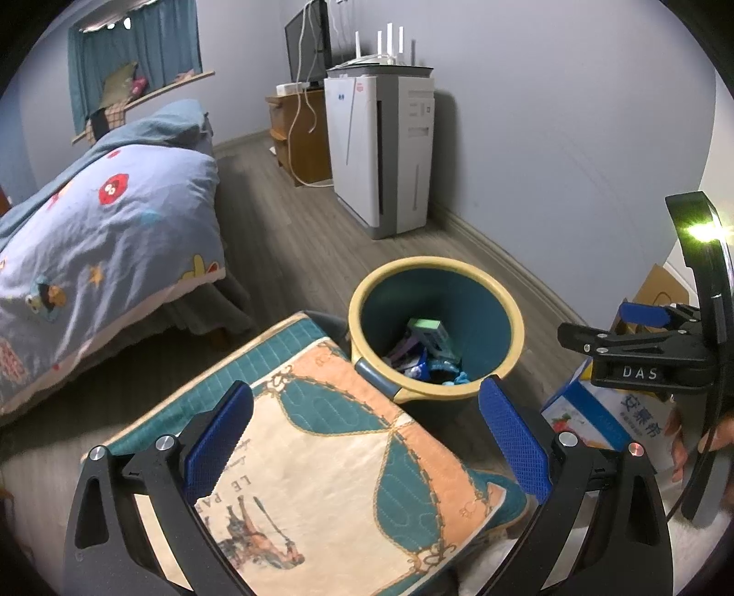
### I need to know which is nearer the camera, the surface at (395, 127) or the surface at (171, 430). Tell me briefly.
The surface at (171, 430) is closest.

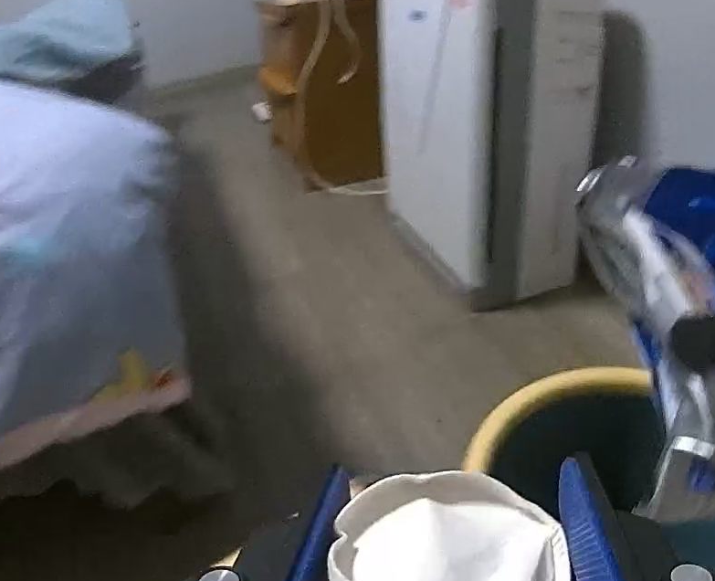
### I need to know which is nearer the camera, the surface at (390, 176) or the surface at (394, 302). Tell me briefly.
The surface at (394, 302) is closest.

